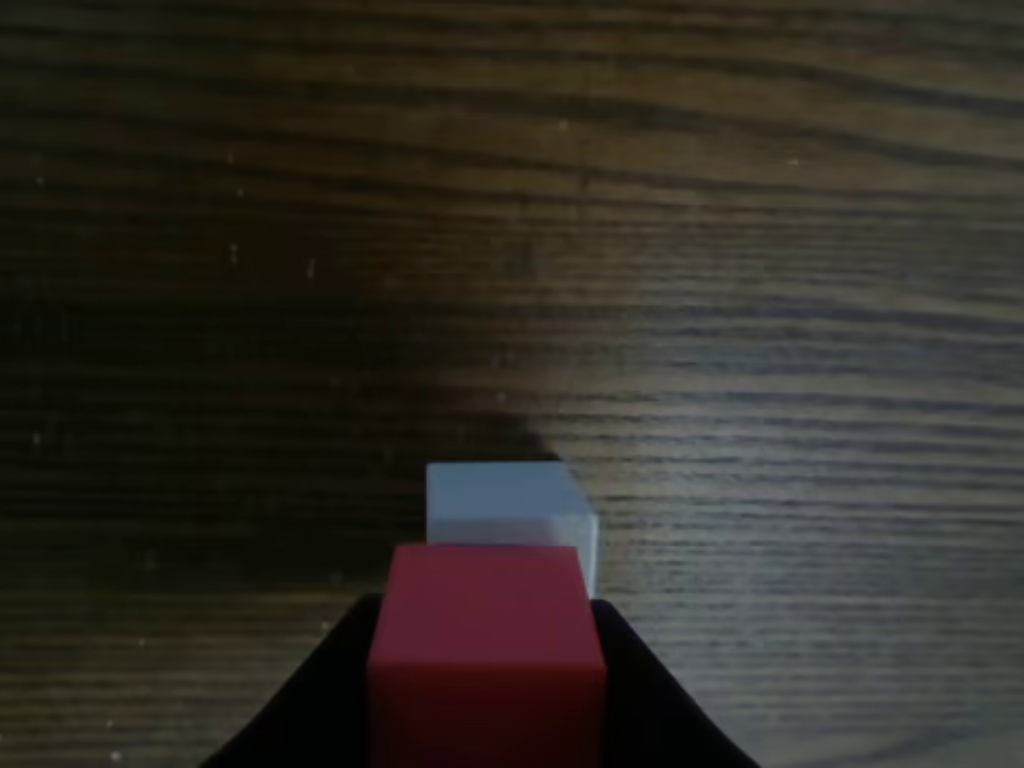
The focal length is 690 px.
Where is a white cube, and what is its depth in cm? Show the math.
Location: (510, 510)
Endpoints: (427, 530), (598, 530)
Span in the image = 598 - 427 = 171 px
Physical span ≈ 2.7 cm
Depth = focal length × physical span / span in the image = 690 × 2.7 / 171 = 10.9 cm
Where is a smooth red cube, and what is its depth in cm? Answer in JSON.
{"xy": [485, 679], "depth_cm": 7.8}
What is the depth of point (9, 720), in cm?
13.1
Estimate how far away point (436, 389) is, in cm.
12.6
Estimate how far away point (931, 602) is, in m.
0.143
